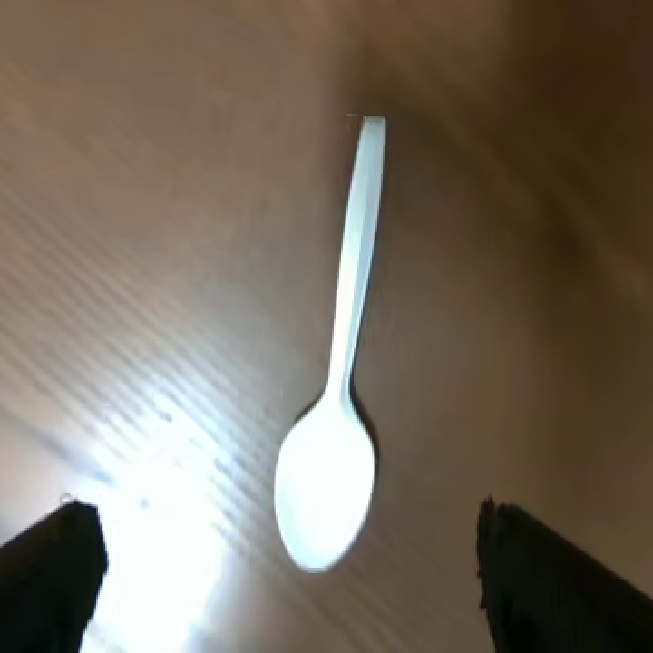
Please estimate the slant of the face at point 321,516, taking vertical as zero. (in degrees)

about 82°

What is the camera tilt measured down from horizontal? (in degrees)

about 81°

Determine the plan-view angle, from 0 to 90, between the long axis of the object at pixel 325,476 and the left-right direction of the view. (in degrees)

about 82°

